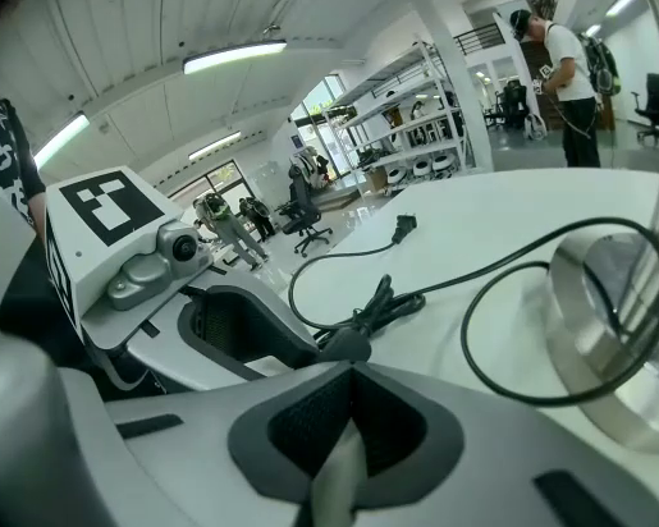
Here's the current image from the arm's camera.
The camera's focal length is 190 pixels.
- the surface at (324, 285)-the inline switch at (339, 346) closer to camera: The inline switch at (339, 346)
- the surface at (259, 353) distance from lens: 147 mm
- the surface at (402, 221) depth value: 246 mm
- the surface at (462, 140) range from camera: 1920 mm
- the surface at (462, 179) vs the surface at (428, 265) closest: The surface at (428, 265)
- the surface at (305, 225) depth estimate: 2870 mm
